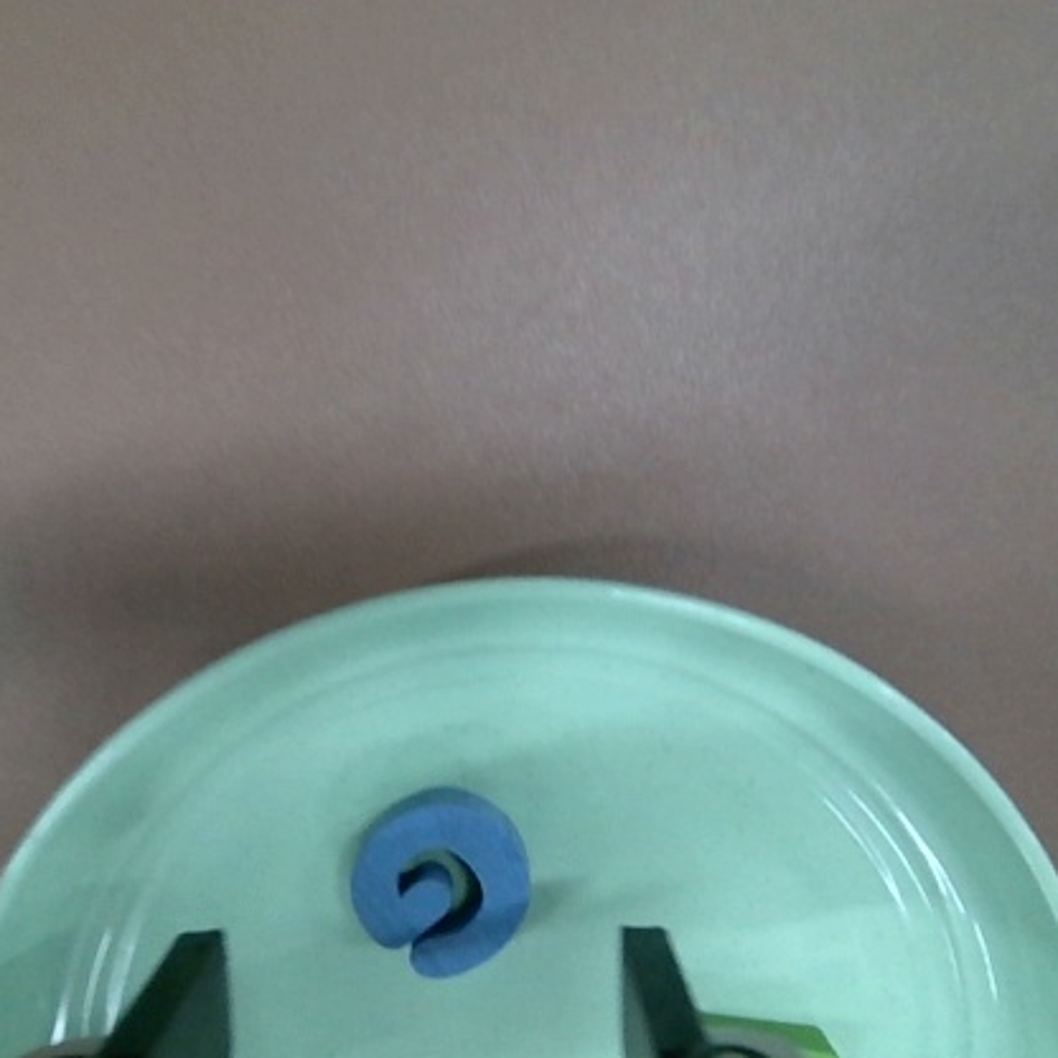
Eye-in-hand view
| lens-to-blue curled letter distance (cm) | 17.5 |
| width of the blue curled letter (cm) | 3.3 |
